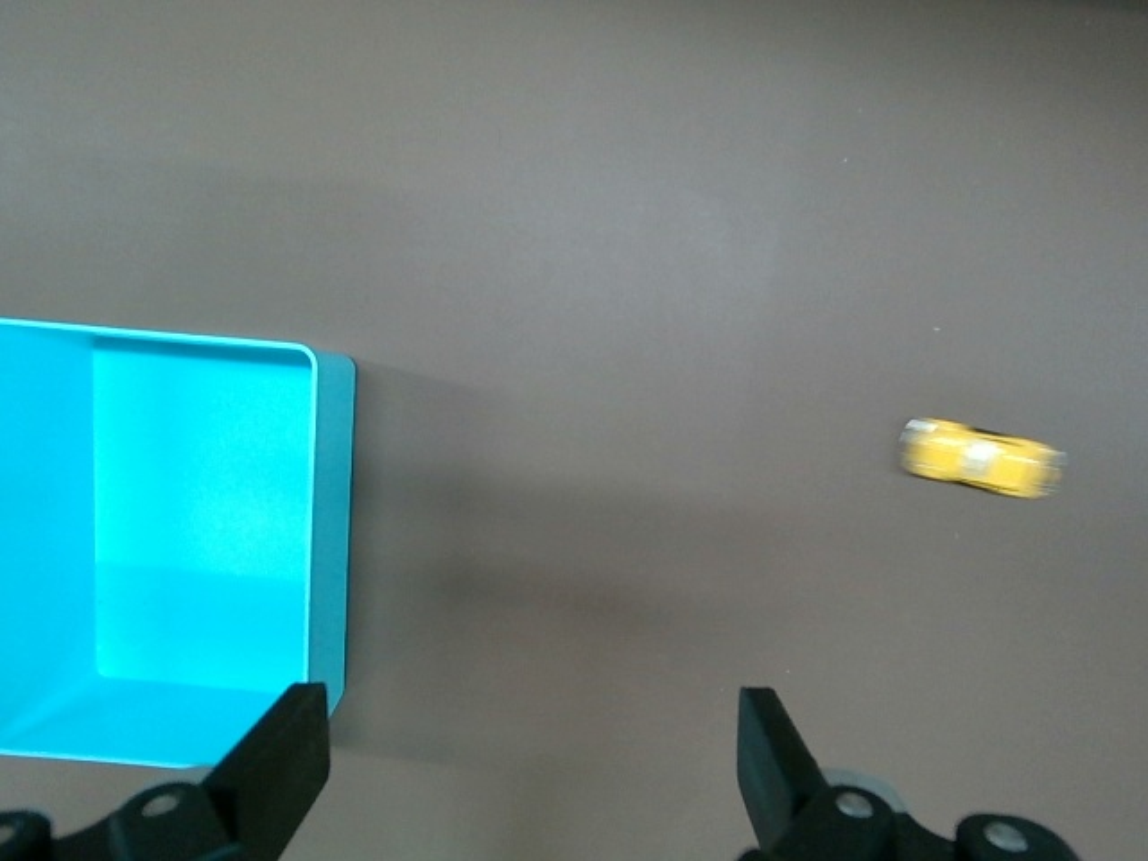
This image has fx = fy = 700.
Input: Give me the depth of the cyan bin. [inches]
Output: 23.1 in
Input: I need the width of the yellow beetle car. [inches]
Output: 1.7 in
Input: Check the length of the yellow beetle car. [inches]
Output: 5.4 in
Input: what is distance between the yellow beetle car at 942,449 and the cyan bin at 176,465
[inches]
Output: 25.2 in
